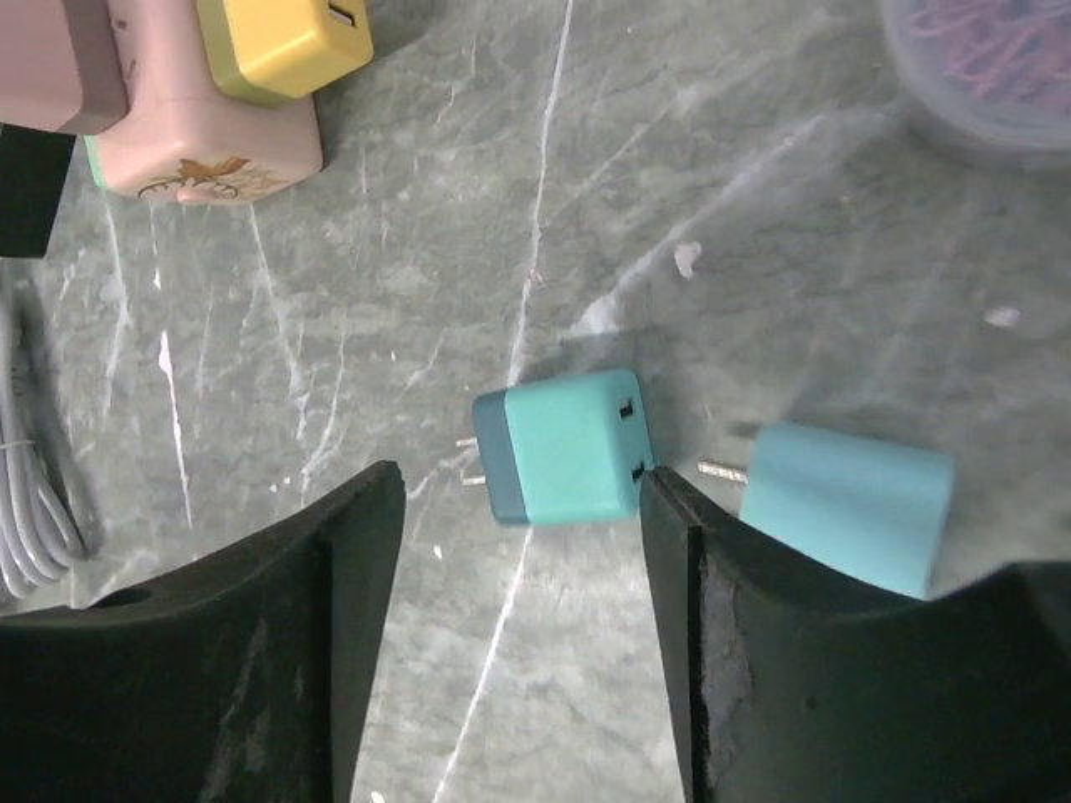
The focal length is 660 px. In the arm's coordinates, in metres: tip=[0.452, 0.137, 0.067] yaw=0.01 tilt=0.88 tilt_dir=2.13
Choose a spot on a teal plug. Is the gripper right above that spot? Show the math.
Teal plug: pixel (561, 447)
Where the gripper would land: (599, 443)
Error right in the picture ≈ -0.011 m
Error up in the picture ≈ -0.003 m
Picture right, in the arm's axes = (cos(yaw), sin(yaw)) = (cos(0.01), sin(0.01)) = (1.000, 0.010)
Picture up, in the arm's axes = (-sin(yaw), cos(yaw)) = (-0.010, 1.000)
Move = error right · picture right + error up · picture up = -0.011 · (1.000, 0.010) + (-0.003) · (-0.010, 1.000) = (-0.011, -0.003) m
Goal = tip + move = (0.452, 0.137) + (-0.011, -0.003) = (0.441, 0.134) m
Length of the move = √((-0.011)² + (-0.003)²) = 0.011 m
Lined up (within 0.02 m)? 0.011 < 0.02, so yes
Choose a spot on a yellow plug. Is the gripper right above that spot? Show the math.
Yellow plug: pixel (288, 44)
Where the gripper would land: (599, 443)
Error right in the picture ≈ -0.090 m
Error up in the picture ≈ 0.109 m
Picture right, in the arm's axes = (cos(yaw), sin(yaw)) = (cos(0.01), sin(0.01)) = (1.000, 0.010)
Picture up, in the arm's axes = (-sin(yaw), cos(yaw)) = (-0.010, 1.000)
Move = error right · picture right + error up · picture up = -0.090 · (1.000, 0.010) + 0.109 · (-0.010, 1.000) = (-0.091, 0.108) m
Goal = tip + move = (0.452, 0.137) + (-0.091, 0.108) = (0.361, 0.245) m
Length of the move = √((-0.091)² + 0.108²) = 0.141 m
Lined up (within 0.02 m)? 0.141 ≥ 0.02, so no
